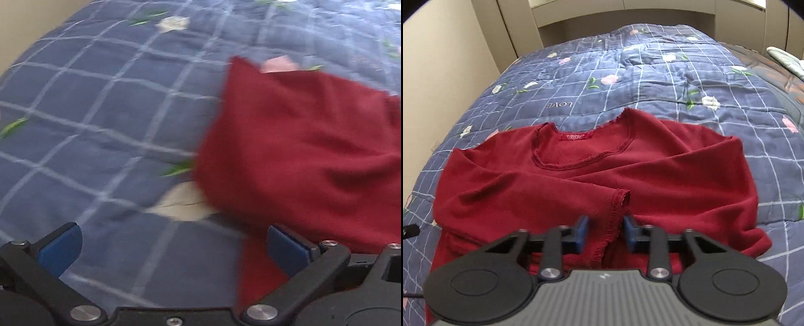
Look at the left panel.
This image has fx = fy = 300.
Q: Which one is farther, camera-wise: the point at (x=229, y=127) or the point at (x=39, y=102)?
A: the point at (x=39, y=102)
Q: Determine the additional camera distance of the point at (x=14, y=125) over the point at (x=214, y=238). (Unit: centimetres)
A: about 5.0 centimetres
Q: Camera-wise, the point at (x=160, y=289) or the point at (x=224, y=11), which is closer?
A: the point at (x=160, y=289)
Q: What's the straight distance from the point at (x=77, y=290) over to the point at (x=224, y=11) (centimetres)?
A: about 42.5 centimetres
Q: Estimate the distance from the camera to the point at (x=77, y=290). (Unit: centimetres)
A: about 18.7 centimetres
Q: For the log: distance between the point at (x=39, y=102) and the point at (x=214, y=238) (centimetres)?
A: about 23.1 centimetres
